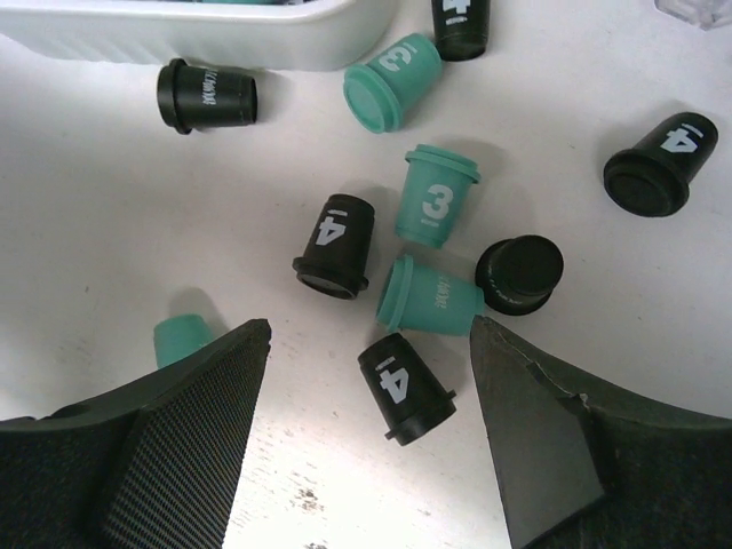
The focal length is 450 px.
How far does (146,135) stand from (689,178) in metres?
0.271

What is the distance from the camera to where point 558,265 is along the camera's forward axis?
17.7 centimetres

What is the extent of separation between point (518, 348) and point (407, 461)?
0.425ft

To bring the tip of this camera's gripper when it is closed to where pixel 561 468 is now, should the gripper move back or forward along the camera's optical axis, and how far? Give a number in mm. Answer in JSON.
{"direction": "back", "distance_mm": 68}

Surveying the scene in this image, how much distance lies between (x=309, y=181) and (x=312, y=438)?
0.132m

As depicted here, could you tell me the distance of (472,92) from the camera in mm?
231

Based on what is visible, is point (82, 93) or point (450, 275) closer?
point (450, 275)

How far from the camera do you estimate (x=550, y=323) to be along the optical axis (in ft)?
0.709

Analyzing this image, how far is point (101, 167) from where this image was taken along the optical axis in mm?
251

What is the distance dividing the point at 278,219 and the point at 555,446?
0.185m

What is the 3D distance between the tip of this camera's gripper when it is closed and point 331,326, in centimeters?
8.0

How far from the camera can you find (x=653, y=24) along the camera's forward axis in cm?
22.4

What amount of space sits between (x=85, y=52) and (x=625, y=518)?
11.91 inches

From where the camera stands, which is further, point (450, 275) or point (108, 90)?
point (108, 90)

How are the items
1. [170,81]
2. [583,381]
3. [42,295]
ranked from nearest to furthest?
[583,381] < [170,81] < [42,295]

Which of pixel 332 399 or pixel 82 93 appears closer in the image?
pixel 332 399

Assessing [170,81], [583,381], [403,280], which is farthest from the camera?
[170,81]

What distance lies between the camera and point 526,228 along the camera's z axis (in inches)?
8.73

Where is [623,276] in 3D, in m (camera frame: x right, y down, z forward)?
(0.122, -0.001, 0.214)

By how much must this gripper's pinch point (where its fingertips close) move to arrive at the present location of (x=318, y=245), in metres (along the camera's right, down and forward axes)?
(-0.017, -0.032, 0.054)

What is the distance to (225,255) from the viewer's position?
238 mm

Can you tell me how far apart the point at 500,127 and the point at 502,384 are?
157 mm

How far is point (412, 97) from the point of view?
21.5 cm

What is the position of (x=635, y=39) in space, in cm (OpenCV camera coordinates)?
(13.4, -12.0, 22.4)

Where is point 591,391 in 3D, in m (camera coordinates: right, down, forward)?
(0.042, 0.022, 0.084)

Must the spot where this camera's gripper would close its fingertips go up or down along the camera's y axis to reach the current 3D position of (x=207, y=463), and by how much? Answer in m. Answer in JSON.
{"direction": "down", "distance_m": 0.023}

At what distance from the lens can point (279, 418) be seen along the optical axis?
22.6cm
